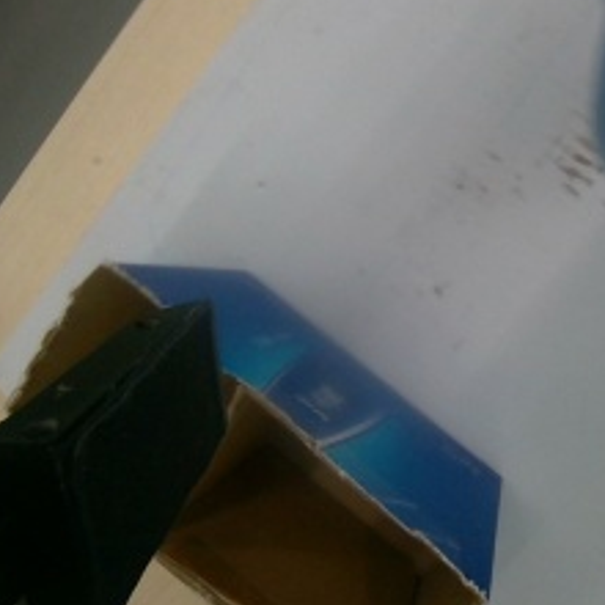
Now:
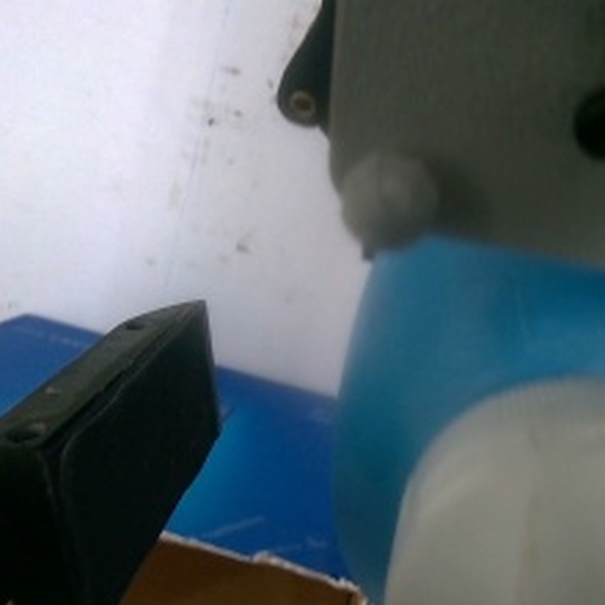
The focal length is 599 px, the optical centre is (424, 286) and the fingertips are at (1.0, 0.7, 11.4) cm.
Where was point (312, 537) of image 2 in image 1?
[450, 539]
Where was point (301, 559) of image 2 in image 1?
[444, 550]
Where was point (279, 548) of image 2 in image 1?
[429, 534]
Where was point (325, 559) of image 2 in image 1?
[460, 559]
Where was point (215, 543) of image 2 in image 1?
[388, 507]
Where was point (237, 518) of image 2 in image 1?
[400, 497]
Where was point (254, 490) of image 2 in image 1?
[408, 484]
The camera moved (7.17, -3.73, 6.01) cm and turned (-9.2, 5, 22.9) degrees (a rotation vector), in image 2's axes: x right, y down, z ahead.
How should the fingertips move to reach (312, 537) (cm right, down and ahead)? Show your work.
Match in image 1: (450, 539)
Lens distortion: small
With the camera's turn undone = (450, 539) rotated by (9.2, -5, -22.9) degrees = (472, 415)
Shift in x = 472 − 312 = 160 px
Pixels from centre = 472 − 424 = 48 px
Depth = (focal length × move right − pixels from centre × move ahead) / shift = (599 × 7.17 − 48 × 6.01) / 160 = (4294.83 − 288.48) / 160 = 4006.35 / 160 = 25.0 cm
Right of the camera = (x − centre x) × depth / focal length = (312 − 424) × 25.0 / 599 = -4.7 cm
Down from the camera = (y − centre y) × depth / focal length = (537 − 286) × 25.0 / 599 = 10.5 cm
Offset = (right, down, depth) − fingertips = (-4.7, 10.5, 25.0) − (1.0, 0.7, 11.4) = (-5.7, 9.8, 13.6) cm
Between the fingers? no
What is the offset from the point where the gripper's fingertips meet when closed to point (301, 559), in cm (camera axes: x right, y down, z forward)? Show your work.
Match in image 1: (444, 550)
Lens distortion: small
With the camera's turn undone = (444, 550) rotated by (9.2, -5, -22.9) degrees = (470, 427)
Shift in x = 470 − 301 = 169 px
Pixels from centre = 470 − 424 = 46 px
Depth = (focal length × move right − pixels from centre × move ahead) / shift = (599 × 7.17 − 46 × 6.01) / 169 = (4294.83 − 276.46) / 169 = 4018.37 / 169 = 23.8 cm
Right of the camera = (x − centre x) × depth / focal length = (301 − 424) × 23.8 / 599 = -4.9 cm
Down from the camera = (y − centre y) × depth / focal length = (559 − 286) × 23.8 / 599 = 10.8 cm
Offset = (right, down, depth) − fingertips = (-4.9, 10.8, 23.8) − (1.0, 0.7, 11.4) = (-5.9, 10.1, 12.4) cm
Between the fingers? no
